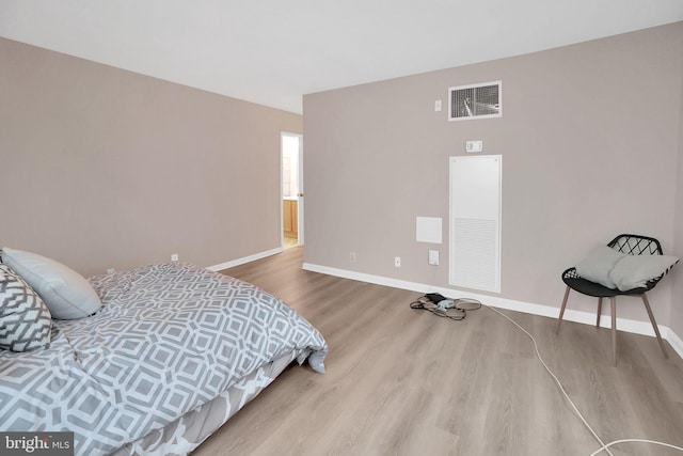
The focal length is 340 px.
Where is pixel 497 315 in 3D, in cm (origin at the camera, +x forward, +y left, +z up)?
(308, -141, -79)

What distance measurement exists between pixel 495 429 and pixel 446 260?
2.01 meters

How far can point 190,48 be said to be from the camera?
2.93 meters

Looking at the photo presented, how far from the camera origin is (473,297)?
341cm

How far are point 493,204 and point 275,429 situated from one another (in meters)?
2.64

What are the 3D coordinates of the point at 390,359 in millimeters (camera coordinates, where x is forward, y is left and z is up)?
(2348, -335, -906)

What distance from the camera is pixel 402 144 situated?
3.71 m

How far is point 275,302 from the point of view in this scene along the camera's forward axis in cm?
201

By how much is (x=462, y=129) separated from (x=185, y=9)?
2.53 meters

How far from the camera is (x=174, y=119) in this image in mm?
3949

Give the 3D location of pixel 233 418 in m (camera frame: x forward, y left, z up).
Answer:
(1.76, 0.56, -0.98)

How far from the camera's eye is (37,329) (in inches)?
54.1

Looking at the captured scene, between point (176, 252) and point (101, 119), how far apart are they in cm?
160

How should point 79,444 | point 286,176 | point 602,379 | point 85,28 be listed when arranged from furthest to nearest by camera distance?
1. point 286,176
2. point 85,28
3. point 602,379
4. point 79,444

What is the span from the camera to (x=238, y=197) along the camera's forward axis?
4.82 metres

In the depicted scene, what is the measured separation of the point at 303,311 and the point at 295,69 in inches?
94.7

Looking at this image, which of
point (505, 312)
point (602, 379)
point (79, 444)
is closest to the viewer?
point (79, 444)

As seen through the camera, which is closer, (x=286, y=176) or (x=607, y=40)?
(x=607, y=40)

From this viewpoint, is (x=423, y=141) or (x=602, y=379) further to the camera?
(x=423, y=141)

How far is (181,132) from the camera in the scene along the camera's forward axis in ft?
13.3

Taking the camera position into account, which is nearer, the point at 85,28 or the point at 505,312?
the point at 85,28

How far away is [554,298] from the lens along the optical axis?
3018mm

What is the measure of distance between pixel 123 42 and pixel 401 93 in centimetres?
260
